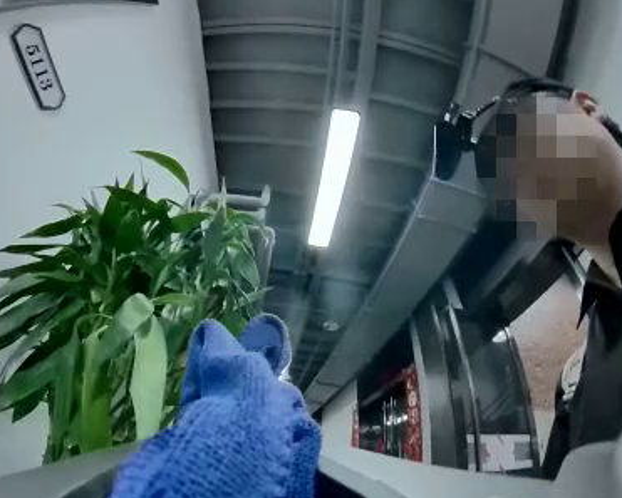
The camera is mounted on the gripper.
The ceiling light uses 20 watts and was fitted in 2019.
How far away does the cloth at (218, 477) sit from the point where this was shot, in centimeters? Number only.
4.9

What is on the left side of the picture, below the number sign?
It is a leafy green plant.

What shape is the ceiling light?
It is a long, narrow rectangle.

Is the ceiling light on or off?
The ceiling light is on.

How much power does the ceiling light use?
20 watts

